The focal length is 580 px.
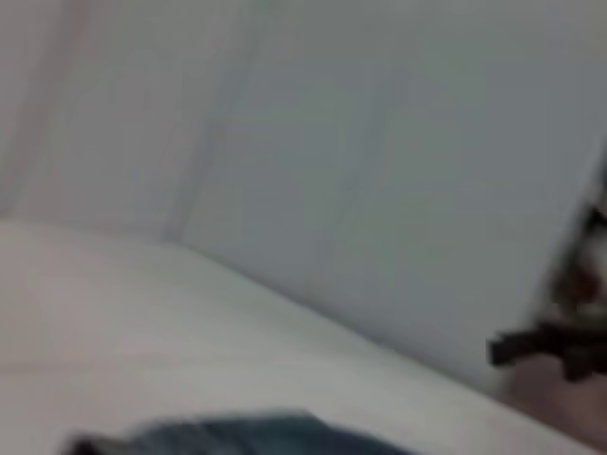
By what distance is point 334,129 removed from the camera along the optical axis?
1.105m

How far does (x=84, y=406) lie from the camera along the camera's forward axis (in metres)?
0.439

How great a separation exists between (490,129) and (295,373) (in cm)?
53.7

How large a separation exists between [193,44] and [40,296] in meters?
0.650

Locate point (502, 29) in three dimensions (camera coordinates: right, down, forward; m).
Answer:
(0.337, -0.331, 0.961)

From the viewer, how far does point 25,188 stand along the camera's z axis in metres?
0.988

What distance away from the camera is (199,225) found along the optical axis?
1.237 m

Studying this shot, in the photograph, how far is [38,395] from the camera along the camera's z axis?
43.0 cm

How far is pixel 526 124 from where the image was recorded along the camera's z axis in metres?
0.918

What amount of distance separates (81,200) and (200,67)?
13.66 inches

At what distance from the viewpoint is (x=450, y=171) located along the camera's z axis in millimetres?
973

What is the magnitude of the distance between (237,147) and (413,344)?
0.544m

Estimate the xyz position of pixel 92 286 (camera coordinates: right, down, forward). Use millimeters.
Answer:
(-261, 72, 741)

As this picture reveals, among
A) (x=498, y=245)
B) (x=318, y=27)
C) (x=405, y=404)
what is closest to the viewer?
(x=405, y=404)

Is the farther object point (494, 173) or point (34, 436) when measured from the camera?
point (494, 173)

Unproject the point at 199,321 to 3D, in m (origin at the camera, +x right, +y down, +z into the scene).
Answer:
(-0.126, 0.118, 0.748)

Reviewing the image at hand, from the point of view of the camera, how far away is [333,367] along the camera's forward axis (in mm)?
746

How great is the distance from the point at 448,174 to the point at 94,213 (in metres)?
0.647

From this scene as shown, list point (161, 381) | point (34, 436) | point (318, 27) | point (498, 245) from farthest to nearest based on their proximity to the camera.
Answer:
point (318, 27) > point (498, 245) > point (161, 381) > point (34, 436)

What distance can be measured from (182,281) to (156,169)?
316 mm

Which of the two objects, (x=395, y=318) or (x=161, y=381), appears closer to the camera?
(x=161, y=381)

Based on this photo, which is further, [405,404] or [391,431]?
[405,404]

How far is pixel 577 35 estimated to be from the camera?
0.896 metres
